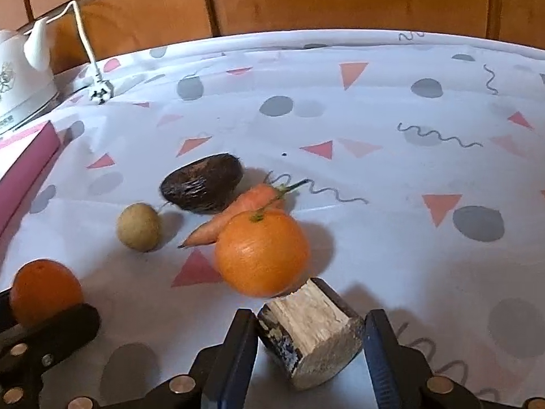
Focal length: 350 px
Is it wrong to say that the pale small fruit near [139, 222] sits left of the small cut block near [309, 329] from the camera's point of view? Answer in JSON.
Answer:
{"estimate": "no"}
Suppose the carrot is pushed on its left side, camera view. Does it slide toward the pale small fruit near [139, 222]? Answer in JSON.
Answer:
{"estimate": "no"}
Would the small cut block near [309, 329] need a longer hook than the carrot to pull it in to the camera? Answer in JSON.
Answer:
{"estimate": "no"}
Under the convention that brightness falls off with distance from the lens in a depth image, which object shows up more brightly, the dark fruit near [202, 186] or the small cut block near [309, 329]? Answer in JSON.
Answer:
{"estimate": "the small cut block"}
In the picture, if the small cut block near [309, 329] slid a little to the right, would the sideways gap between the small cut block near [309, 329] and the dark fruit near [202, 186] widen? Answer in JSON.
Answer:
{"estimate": "yes"}
